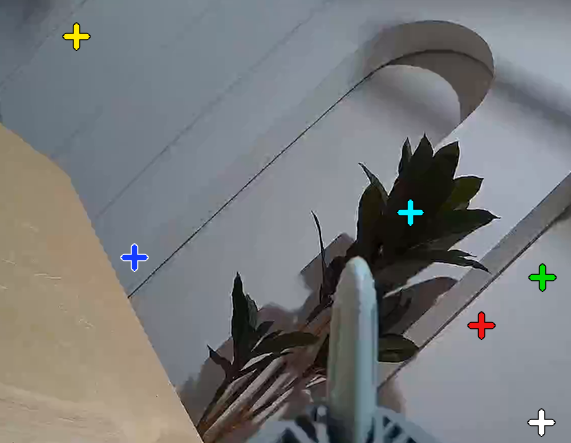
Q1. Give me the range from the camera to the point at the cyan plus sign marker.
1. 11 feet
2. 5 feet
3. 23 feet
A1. 2

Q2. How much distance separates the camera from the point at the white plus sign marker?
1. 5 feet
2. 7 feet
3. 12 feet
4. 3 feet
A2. 1

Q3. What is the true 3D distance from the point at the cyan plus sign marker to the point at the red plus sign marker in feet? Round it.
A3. 2 feet

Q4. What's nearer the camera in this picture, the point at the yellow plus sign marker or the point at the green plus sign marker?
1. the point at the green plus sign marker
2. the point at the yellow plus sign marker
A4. 1

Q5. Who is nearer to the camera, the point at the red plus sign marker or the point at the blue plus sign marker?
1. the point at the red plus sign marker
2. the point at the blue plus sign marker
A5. 1

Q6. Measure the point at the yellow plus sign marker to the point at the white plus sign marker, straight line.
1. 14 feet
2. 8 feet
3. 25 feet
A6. 2

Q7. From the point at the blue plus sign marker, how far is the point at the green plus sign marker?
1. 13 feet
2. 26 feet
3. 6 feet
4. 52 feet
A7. 3

